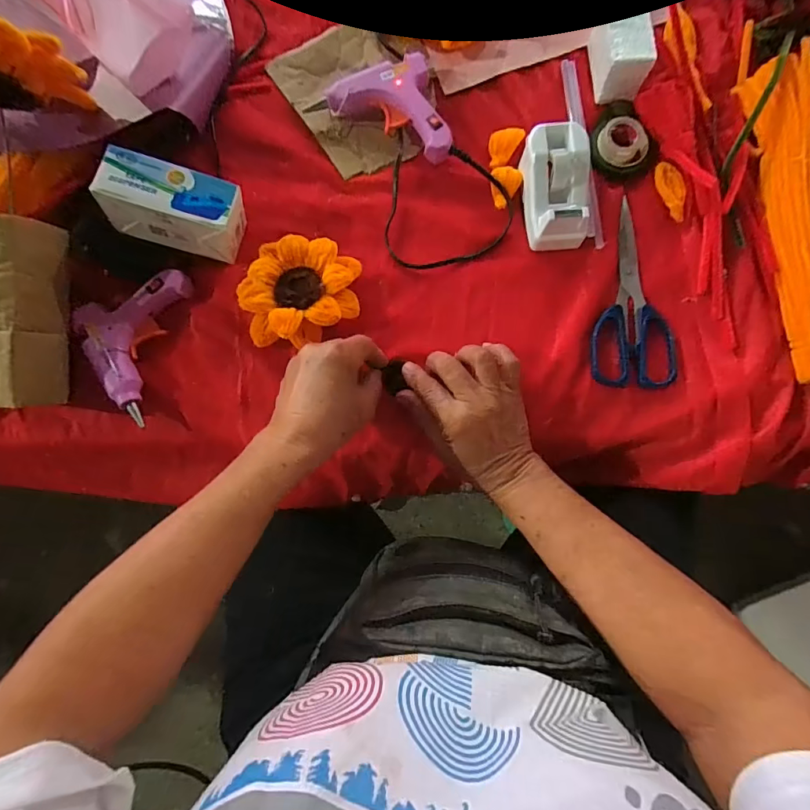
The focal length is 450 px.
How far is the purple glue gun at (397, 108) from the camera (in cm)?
42.8
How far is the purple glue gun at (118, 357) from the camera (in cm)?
40.2
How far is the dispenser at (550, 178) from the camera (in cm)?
40.4
